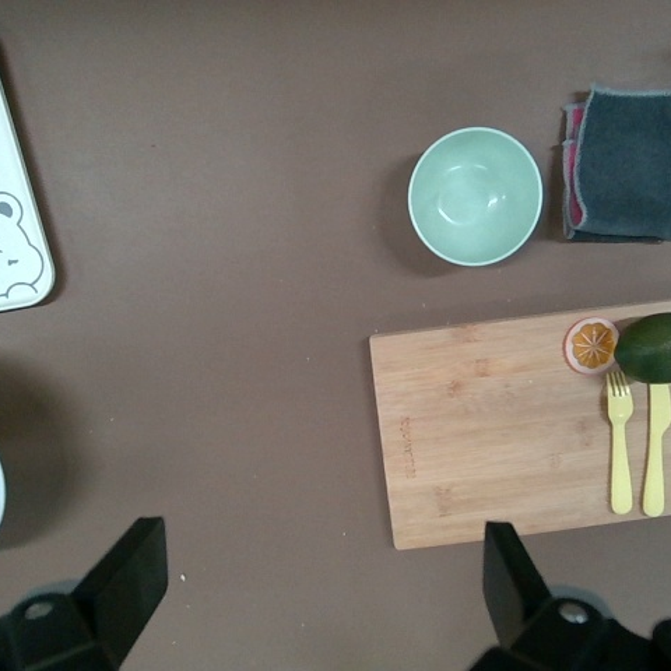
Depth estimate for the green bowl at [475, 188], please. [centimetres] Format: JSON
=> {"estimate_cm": 51.4}
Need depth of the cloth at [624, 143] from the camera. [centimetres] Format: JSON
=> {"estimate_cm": 50.4}
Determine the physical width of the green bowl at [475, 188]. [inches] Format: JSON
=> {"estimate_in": 4.7}
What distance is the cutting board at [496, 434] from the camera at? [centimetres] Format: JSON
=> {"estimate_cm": 56.2}
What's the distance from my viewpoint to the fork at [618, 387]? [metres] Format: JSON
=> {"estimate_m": 0.548}
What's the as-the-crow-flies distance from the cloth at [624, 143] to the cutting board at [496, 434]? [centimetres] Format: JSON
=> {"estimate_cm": 30.8}
